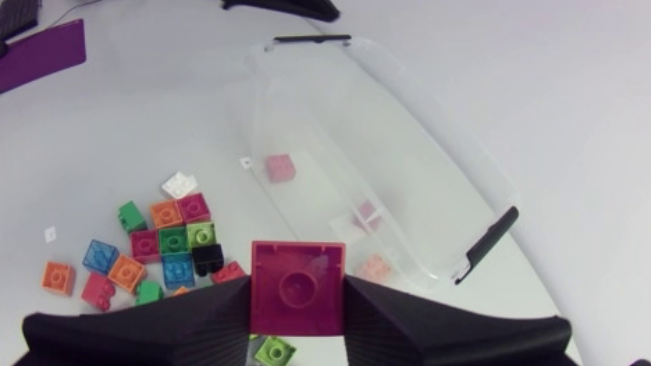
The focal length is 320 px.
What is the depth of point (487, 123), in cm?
49.3
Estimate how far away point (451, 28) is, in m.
0.48
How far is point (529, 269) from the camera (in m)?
0.47
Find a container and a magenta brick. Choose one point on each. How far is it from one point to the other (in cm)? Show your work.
Container: at (418, 160), depth ≈ 36.7 cm
Magenta brick: at (296, 285), depth ≈ 10.4 cm
Difference across the image ≈ 16.3 cm
Depth difference = 36.7 − 10.4 = 26.3 cm
Distance = √(difference across the image² + depth difference²) = √(16.3² + 26.3²) = 30.9 cm
